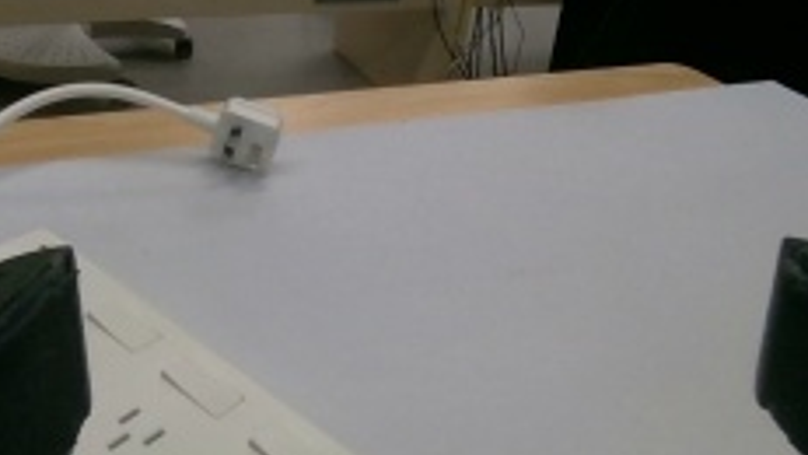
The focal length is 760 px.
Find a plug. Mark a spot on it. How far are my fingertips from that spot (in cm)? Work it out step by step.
Where the fingertips would meet: pixel (408, 281), depth ≈ 11.4 cm
Plug: pixel (246, 131), depth ≈ 42.6 cm
Ahead = object depth − fingertip depth = 42.6 − 11.4 = 31.2 cm
Right of the fingertips ≈ -6.4 cm
Down from the fingertips ≈ -6.4 cm
Straight-line distance = √(ahead² + right² + down²) = √(31.2² + (-6.4)² + (-6.4)²) = 32.5 cm
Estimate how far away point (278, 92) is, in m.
2.02
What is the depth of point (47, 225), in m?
0.38
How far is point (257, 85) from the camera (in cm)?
202.5
